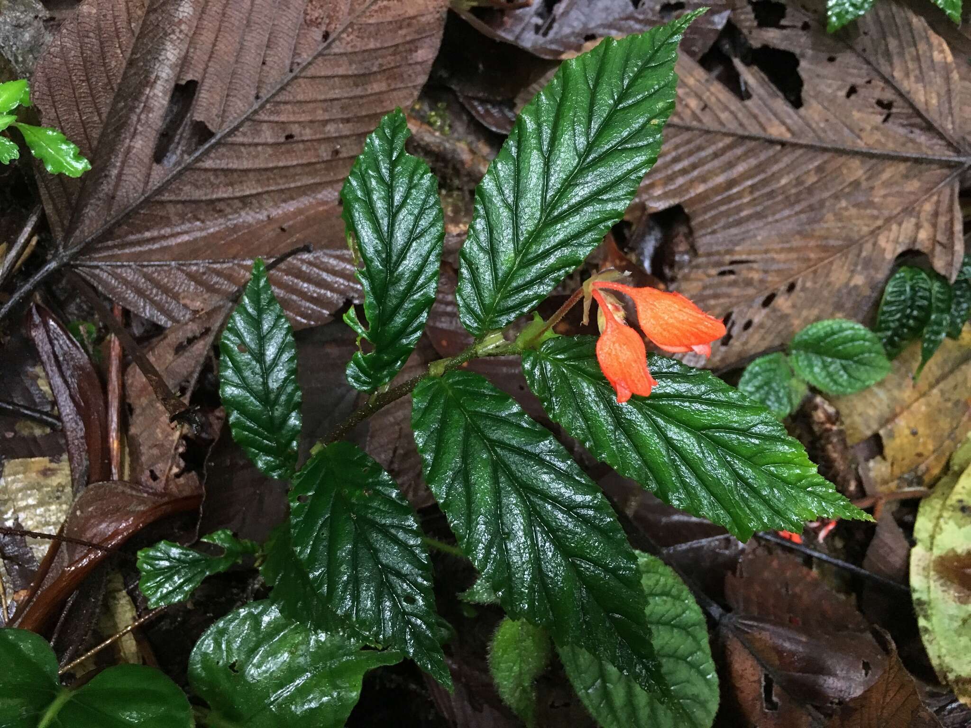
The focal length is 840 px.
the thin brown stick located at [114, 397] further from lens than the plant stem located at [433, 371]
yes
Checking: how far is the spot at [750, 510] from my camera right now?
approximately 15.7 centimeters
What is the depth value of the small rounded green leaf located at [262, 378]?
approximately 19.3 centimeters
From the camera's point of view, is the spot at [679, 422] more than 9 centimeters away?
yes
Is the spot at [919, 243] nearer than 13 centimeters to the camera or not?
no
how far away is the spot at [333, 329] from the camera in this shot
approximately 24.0 centimeters
